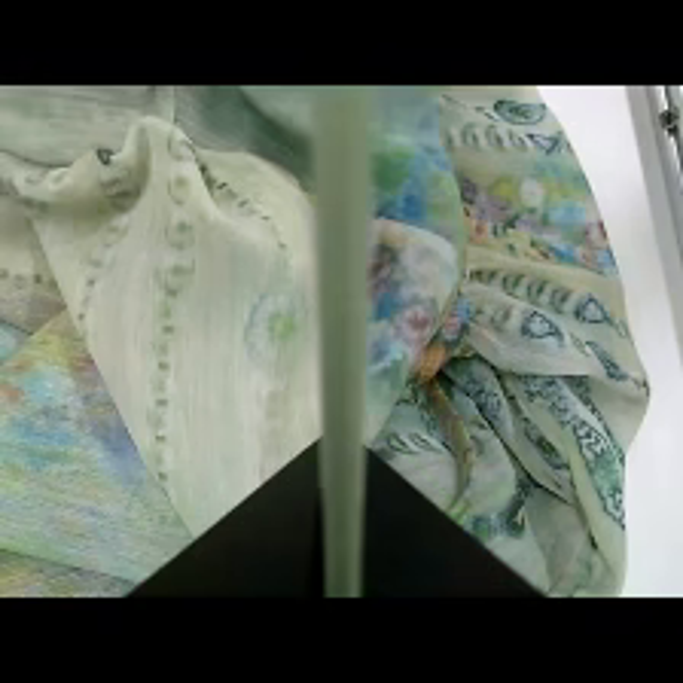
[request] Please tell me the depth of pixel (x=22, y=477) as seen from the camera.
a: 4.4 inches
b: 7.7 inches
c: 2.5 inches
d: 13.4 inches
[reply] b
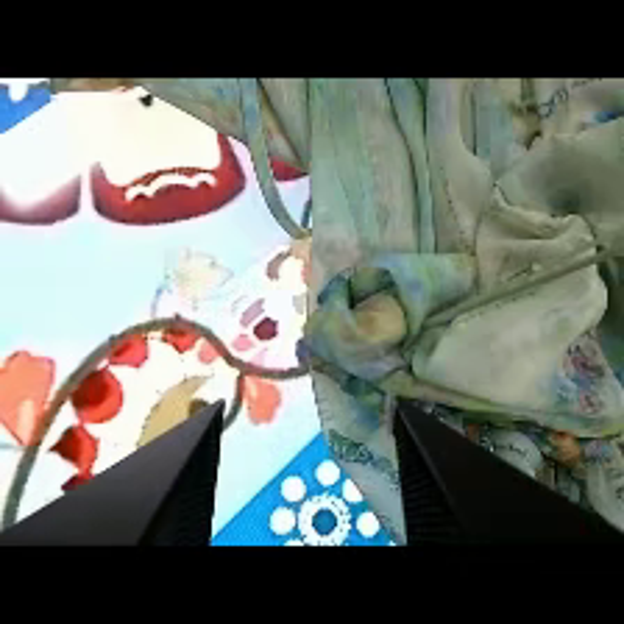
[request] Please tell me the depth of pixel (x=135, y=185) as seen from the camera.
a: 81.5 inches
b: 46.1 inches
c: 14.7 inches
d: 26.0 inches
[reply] c
